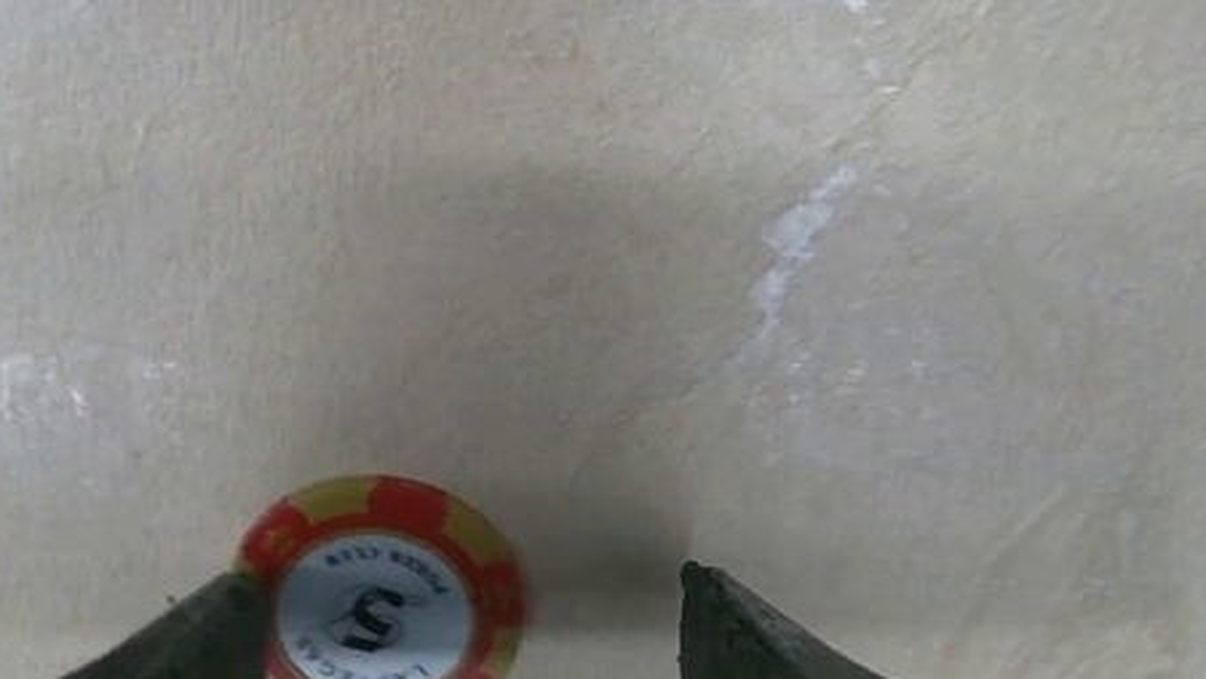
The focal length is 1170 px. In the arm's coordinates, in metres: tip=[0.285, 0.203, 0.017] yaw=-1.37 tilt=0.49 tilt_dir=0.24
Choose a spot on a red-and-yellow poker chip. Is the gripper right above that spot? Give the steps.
Red-and-yellow poker chip: pixel (381, 560)
Going straight down, the gripper lands at: (470, 585)
Gap right in the picture ≈ -0.012 m
Gap up in the picture ≈ 0.003 m
Picture right, in the arm's axes = (cos(yaw), sin(yaw)) = (cos(-1.37), sin(-1.37)) = (0.199, -0.980)
Picture up, in the arm's axes = (-sin(yaw), cos(yaw)) = (0.980, 0.199)
Move = gap right × picture right + gap up × picture up = -0.012 × (0.199, -0.980) + 0.003 × (0.980, 0.199) = (0.001, 0.012) m
Goal = tip + move = (0.285, 0.203) + (0.001, 0.012) = (0.286, 0.215) m
Distance to move = √(0.001² + 0.012²) = 0.012 m
Lined up (within 0.02 m)? 0.012 < 0.02, so yes
